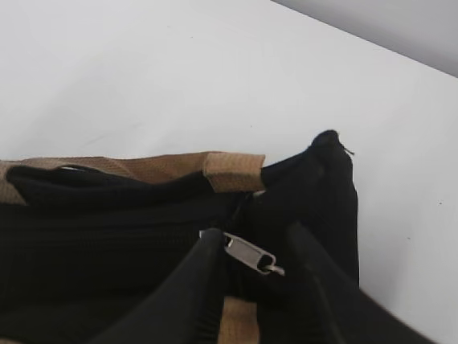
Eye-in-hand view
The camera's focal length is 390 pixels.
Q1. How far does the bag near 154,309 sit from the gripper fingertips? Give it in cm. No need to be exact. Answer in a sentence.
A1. The gap between the jaw tips and the bag is about 5 cm.

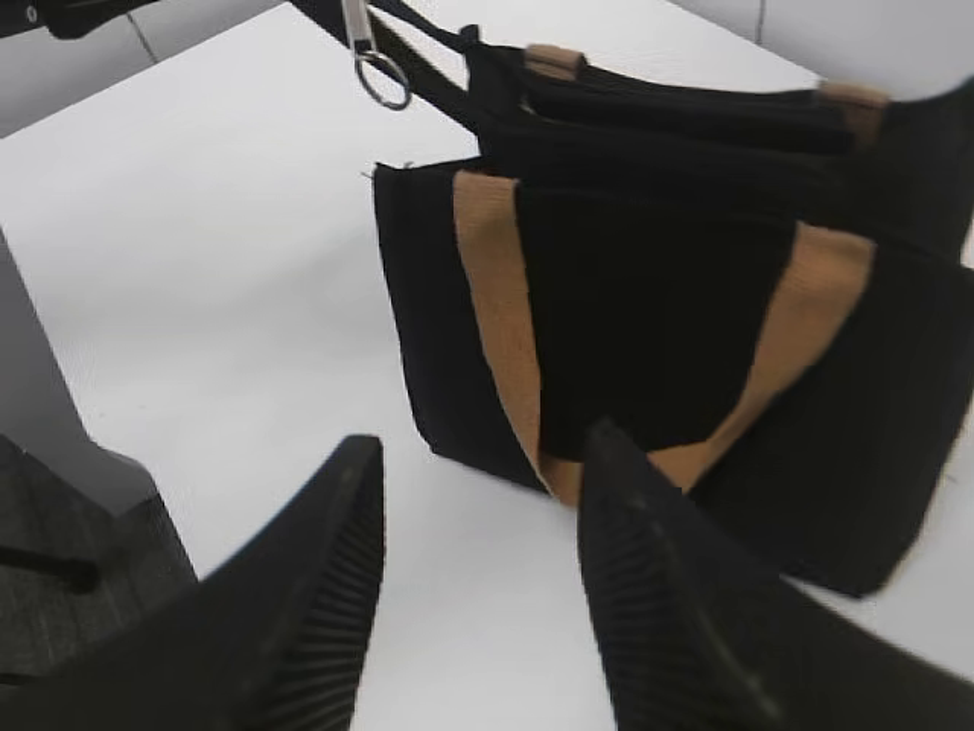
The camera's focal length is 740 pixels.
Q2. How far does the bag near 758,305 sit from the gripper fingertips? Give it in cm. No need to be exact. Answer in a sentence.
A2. The gap between the jaw tips and the bag near 758,305 is about 18 cm.

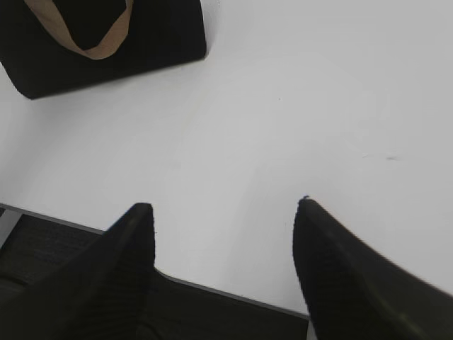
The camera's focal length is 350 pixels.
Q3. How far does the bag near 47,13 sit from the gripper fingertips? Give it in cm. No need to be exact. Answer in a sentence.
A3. The gap between the jaw tips and the bag near 47,13 is about 38 cm.

